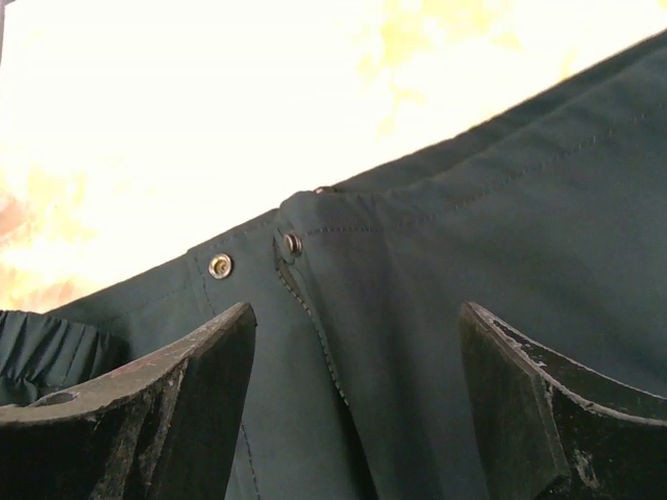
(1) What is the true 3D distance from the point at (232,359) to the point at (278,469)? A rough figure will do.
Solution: Approximately 7 cm.
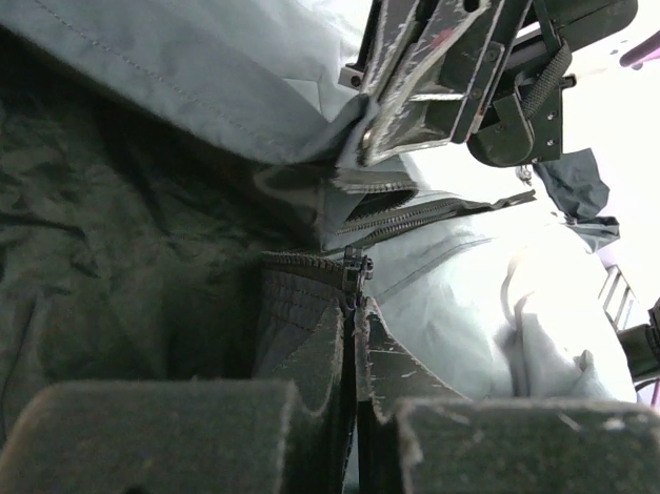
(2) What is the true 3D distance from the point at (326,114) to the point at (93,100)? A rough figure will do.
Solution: Approximately 18 cm.
